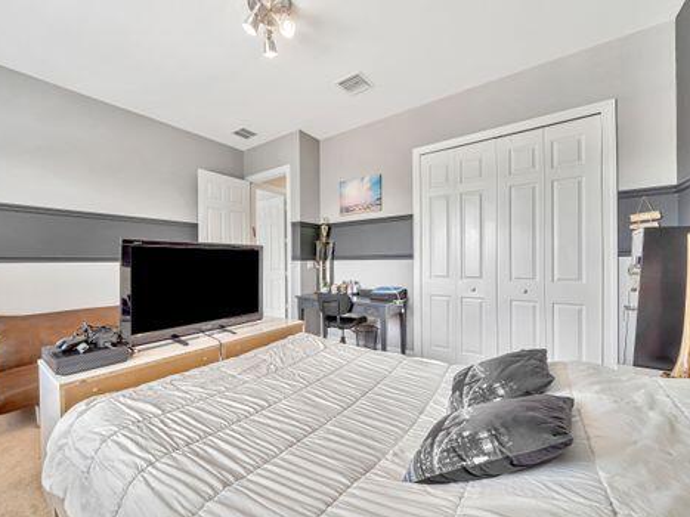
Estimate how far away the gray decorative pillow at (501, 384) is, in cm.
110.3
